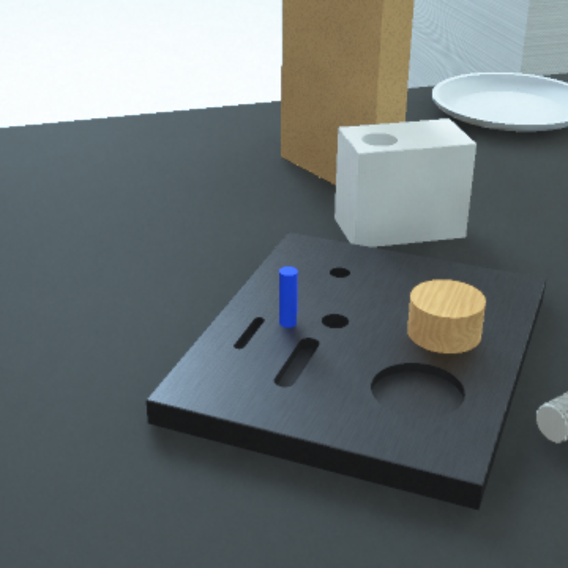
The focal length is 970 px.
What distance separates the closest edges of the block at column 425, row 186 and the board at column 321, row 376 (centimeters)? Approximately 2.0cm.
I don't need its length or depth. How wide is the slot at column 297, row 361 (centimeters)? Approximately 1.1cm.
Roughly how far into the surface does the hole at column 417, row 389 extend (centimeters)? Approximately 0.5cm.
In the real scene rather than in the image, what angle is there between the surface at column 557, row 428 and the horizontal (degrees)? Approximately 89°.
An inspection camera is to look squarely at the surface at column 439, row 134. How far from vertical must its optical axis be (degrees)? Approximately 0°.
